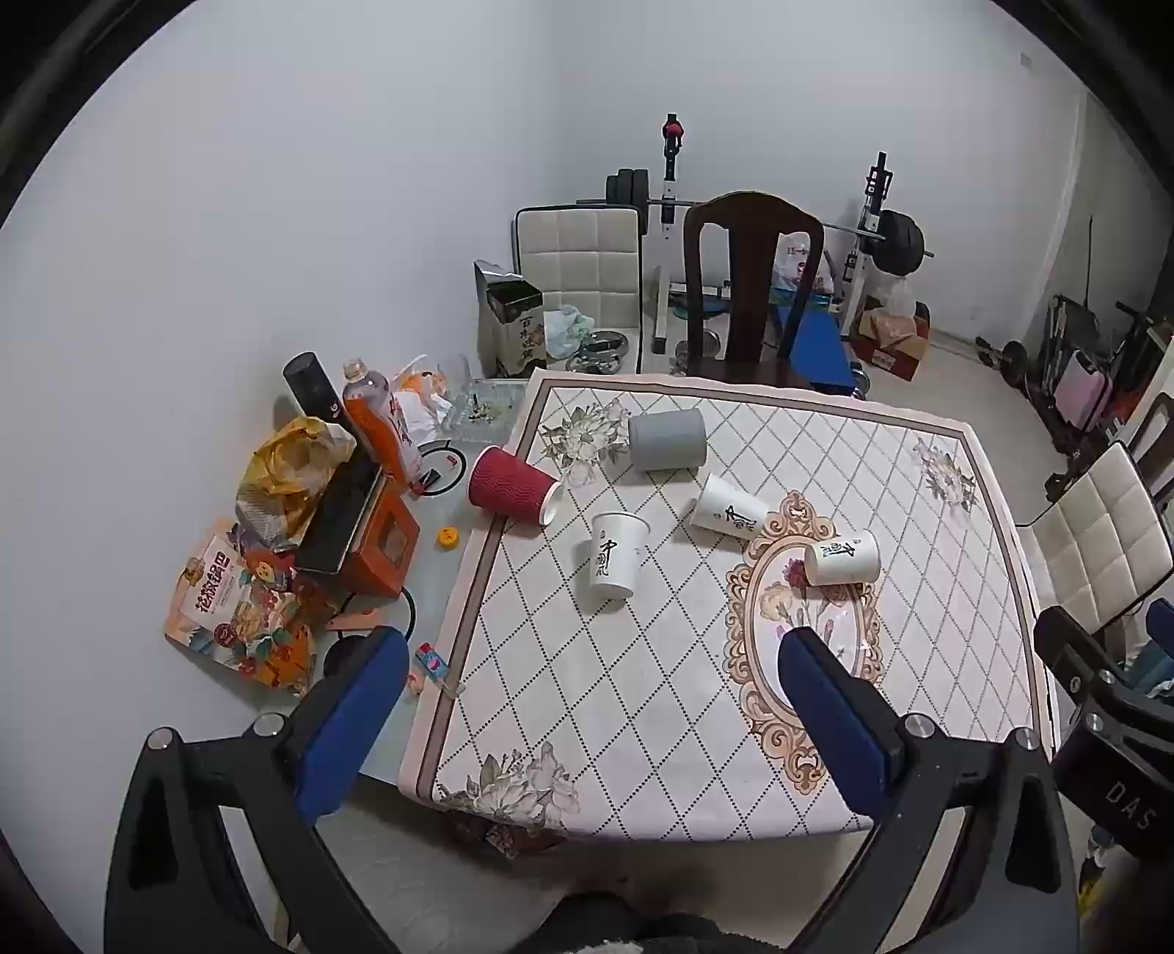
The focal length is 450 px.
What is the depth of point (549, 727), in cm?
45.1
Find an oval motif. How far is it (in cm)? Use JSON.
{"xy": [762, 602], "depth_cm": 52.5}
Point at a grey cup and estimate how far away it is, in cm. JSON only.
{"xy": [666, 439], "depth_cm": 60.5}
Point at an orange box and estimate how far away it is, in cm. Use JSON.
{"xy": [378, 547], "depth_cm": 51.3}
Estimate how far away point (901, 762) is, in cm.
5.8
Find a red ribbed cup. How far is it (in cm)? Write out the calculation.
Position in the image: (514, 486)
Endpoints: (503, 516), (526, 462)
Apparent size = sqrt((526 - 503)**2 + (516 - 462)**2) = 59 px
Physical size ~ 7.8 cm
Distance from the camera = focal length * physical size / apparent size = 450 * 7.8 / 59 = 59.5 cm
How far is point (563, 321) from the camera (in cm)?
129.8
